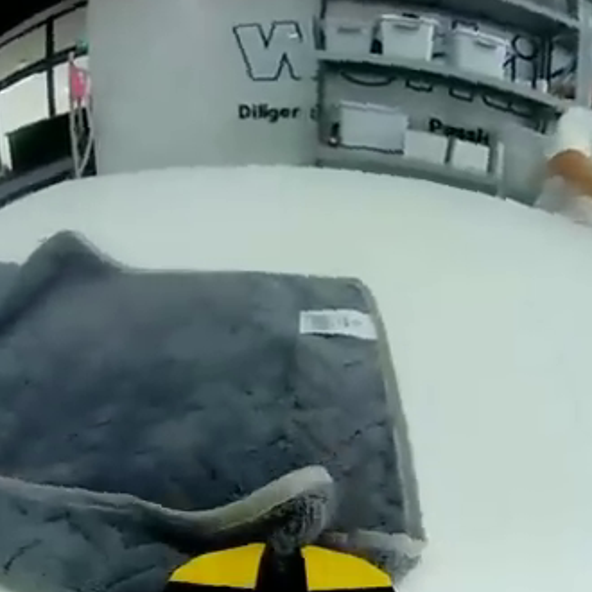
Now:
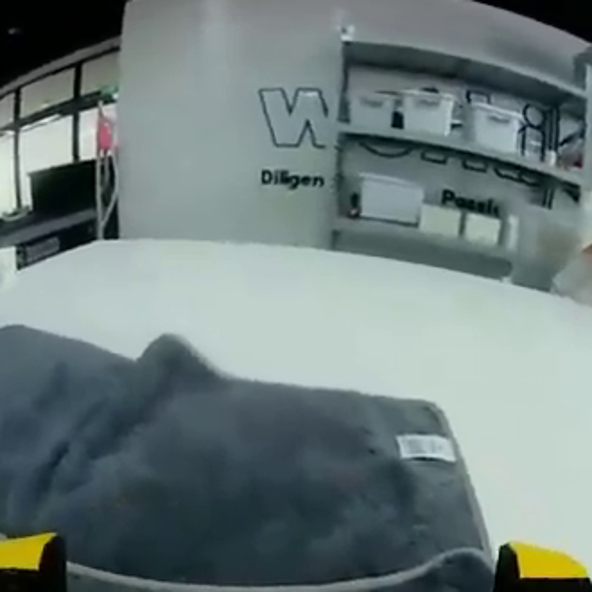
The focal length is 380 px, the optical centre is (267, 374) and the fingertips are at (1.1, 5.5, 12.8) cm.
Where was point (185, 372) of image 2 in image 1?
[77, 267]
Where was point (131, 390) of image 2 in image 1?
[14, 288]
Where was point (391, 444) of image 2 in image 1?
[290, 320]
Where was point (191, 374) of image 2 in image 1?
[82, 268]
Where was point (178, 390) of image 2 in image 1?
[63, 284]
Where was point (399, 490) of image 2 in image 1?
[283, 371]
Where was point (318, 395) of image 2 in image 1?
[216, 278]
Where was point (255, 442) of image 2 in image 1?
[126, 327]
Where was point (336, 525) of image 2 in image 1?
[189, 413]
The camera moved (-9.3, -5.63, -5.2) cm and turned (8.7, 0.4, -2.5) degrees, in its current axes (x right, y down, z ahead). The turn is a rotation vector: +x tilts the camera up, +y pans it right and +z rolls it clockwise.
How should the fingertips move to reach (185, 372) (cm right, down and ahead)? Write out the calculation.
Same point in image 1: (77, 267)
Lens distortion: too large to triangulate
Depth by eye ≈ 36.7 cm
Right of the camera ≈ -8.1 cm
Down from the camera ≈ -0.2 cm
From the fingertips = (right, down, depth) - fingertips = (-8.1, -0.2, 36.7) - (1.1, 5.5, 12.8) = (-9.2, -5.7, 23.9) cm
Is that point where the fingertips would close? no
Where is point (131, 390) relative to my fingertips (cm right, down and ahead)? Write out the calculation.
Same point in image 1: (14, 288)
Lens distortion: too large to triangulate
Depth by eye ≈ 34.1 cm
Right of the camera ≈ -12.8 cm
Down from the camera ≈ 1.5 cm
From the fingertips = (right, down, depth) - fingertips = (-12.8, 1.5, 34.1) - (1.1, 5.5, 12.8) = (-13.9, -4.0, 21.3) cm
Is that point where the fingertips would close? no
